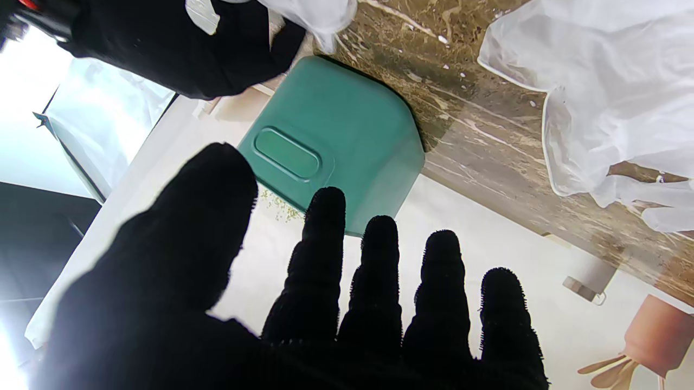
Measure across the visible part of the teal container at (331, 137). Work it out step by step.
Physical size ≈ 14.3 cm
Edge pixels: (297, 208), (382, 85)
Size in the image = √((382 - 297)² + (208 - 85)²) = 150 px
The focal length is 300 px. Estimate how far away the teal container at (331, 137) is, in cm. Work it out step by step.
Depth = focal length × physical size / size in the image = 300 × 14.3 / 150 = 28.6 cm
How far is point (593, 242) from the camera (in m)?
0.37
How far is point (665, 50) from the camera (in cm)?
9.7
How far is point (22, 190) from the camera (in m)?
2.36
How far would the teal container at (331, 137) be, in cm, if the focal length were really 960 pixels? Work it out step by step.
Depth = focal length × physical size / size in the image = 960 × 14.3 / 150 = 91.5 cm
